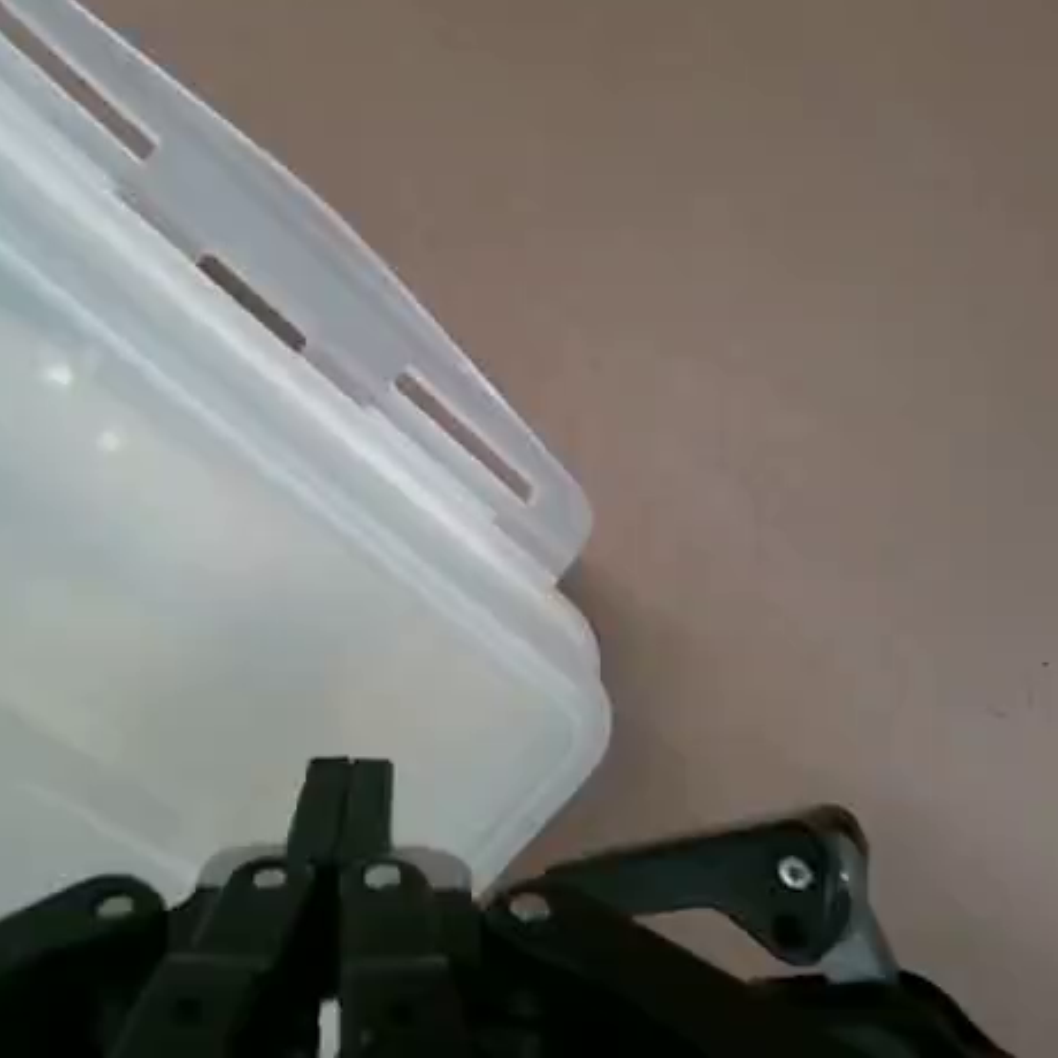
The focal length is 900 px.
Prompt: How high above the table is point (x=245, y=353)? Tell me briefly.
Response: Its height is 11.4cm.

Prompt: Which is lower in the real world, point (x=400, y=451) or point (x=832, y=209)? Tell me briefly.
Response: Point (x=832, y=209) is lower.

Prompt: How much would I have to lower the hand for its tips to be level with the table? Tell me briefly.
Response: I'd estimate 14.0cm.

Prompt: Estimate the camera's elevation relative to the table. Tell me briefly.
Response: It's 27.7cm up.

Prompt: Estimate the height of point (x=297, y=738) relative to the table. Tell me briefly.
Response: It's 1.6cm up.

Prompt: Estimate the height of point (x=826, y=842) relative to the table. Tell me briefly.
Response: Its height is 11.6cm.

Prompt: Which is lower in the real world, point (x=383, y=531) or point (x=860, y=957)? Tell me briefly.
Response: It's point (x=383, y=531).

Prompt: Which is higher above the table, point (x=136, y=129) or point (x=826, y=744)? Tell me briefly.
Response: It's point (x=136, y=129).

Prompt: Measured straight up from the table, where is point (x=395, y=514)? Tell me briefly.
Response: It's 10.7cm up.

